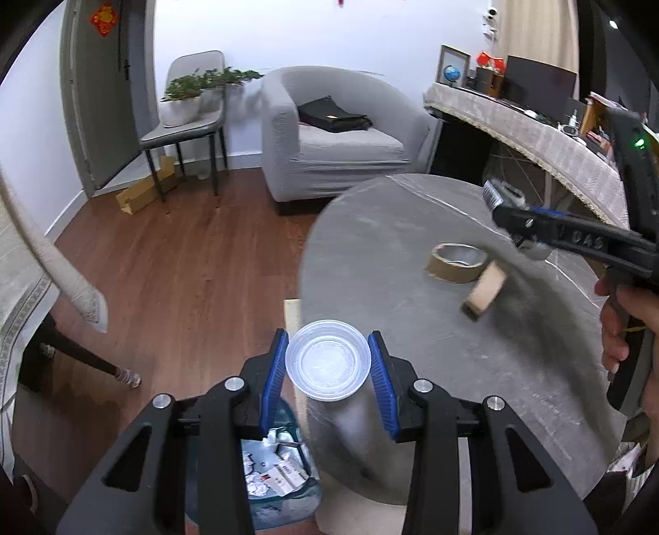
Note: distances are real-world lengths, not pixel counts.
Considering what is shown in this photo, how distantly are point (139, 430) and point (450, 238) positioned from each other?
29.1 centimetres

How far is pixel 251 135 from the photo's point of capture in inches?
53.12

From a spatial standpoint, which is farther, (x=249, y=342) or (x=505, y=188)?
(x=249, y=342)

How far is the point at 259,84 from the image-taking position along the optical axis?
112.3 cm

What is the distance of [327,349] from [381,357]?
0.029 metres

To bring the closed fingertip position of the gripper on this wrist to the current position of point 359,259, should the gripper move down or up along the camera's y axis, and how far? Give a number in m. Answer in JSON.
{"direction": "up", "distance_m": 0.046}

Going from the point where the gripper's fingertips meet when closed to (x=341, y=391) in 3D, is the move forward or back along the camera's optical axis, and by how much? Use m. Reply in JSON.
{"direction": "back", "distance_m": 0.024}

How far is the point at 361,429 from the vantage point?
0.122 m

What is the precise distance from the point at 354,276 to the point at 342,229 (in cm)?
6.2

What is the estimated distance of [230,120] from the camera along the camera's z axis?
4.097 feet

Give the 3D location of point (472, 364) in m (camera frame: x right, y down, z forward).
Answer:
(0.103, 0.066, 0.152)

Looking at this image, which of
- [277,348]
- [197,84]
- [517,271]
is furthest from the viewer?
[197,84]

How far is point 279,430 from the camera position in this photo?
0.518 meters

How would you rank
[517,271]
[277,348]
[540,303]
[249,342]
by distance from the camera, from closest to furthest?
[277,348]
[540,303]
[517,271]
[249,342]

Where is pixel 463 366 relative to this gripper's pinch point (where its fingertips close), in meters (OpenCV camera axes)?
(0.095, 0.031, 0.020)

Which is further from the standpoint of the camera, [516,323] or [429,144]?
[429,144]

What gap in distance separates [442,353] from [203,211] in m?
1.264

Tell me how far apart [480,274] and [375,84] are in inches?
51.24

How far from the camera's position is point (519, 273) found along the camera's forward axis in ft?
0.742

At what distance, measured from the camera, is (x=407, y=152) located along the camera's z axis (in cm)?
100.7

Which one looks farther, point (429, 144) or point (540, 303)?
point (429, 144)

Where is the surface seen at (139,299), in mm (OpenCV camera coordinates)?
(-705, 99, 747)

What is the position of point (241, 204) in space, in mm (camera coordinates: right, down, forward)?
(-437, -342, 1189)

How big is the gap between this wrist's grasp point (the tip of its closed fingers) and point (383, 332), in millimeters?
53

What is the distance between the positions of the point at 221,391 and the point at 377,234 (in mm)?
206

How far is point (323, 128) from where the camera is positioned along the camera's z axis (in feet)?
3.334

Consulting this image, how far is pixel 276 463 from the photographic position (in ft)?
1.514
